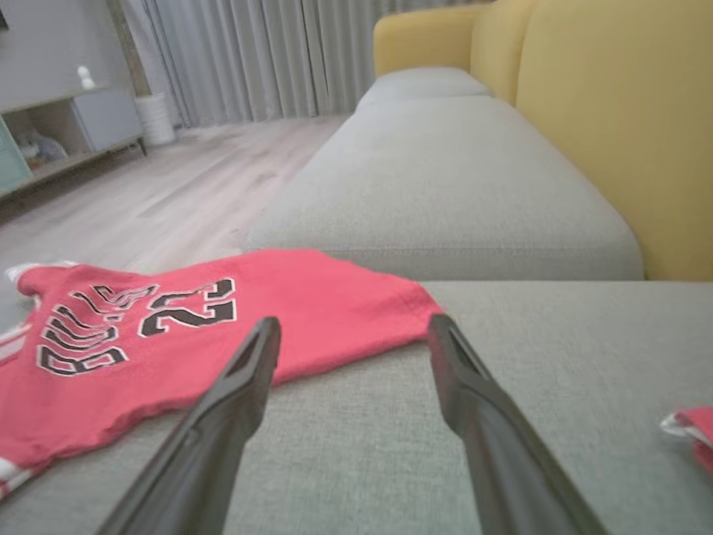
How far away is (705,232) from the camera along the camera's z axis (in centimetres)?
42.8

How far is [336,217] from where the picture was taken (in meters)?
0.537

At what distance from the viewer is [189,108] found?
140.24 inches

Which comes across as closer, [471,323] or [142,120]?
[471,323]

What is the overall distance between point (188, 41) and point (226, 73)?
1.303 ft

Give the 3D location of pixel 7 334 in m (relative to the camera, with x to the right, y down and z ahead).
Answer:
(-0.319, 0.061, 0.315)

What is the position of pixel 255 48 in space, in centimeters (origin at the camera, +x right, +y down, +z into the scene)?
(-86.3, -187.0, 324.6)

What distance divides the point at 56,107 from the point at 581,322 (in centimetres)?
288.2

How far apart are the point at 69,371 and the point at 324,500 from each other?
8.59 inches

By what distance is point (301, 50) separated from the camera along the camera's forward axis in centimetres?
321.4

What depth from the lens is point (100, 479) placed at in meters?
0.183

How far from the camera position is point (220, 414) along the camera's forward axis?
7.2 cm

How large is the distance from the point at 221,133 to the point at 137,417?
3373 mm

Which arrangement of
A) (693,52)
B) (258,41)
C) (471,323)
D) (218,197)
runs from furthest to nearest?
(258,41)
(218,197)
(693,52)
(471,323)

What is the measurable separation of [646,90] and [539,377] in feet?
1.816

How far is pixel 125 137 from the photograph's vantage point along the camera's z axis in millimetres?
2511

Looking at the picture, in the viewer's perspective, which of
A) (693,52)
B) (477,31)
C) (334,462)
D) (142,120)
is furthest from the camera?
(142,120)

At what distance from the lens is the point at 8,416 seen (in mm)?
219

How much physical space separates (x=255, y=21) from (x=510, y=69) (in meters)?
2.636

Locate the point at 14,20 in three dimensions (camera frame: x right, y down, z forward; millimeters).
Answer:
(-2019, -1467, 2115)

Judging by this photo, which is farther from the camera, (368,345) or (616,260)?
(616,260)

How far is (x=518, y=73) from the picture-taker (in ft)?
4.301
